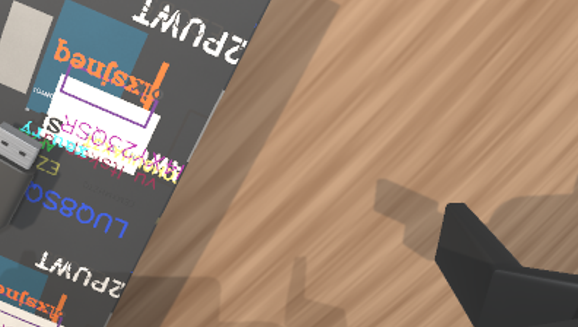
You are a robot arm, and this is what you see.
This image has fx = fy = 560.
<question>For this image, determine the depth of the plug at [0, 175]. [meters]</question>
<answer>0.187</answer>
<question>For this image, determine the depth of the book at [32, 53]. [meters]</question>
<answer>0.181</answer>
<question>For this image, determine the depth of pixel [555, 238]. [meters]</question>
<answer>0.290</answer>
<question>For this image, determine the depth of pixel [29, 32]. [meters]</question>
<answer>0.177</answer>
<question>For this image, determine the depth of pixel [60, 21]. [meters]</question>
<answer>0.177</answer>
